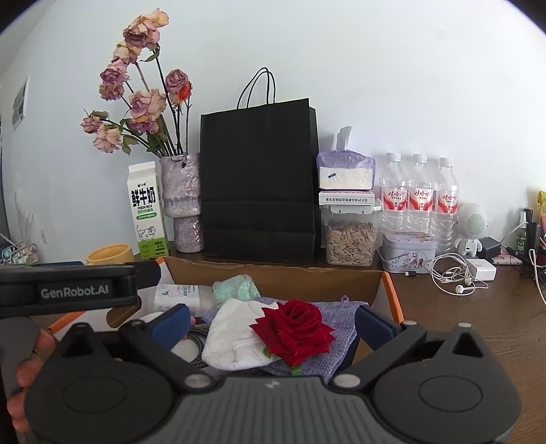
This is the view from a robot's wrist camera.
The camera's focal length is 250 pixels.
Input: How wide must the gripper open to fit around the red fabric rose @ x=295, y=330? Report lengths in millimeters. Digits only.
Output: 47
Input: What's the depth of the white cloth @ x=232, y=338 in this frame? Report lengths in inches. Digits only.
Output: 7.4
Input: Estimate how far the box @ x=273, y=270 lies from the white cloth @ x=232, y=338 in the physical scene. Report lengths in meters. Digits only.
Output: 0.147
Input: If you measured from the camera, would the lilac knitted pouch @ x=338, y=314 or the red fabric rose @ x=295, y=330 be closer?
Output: red fabric rose
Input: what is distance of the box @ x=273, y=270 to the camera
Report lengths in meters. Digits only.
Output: 0.327
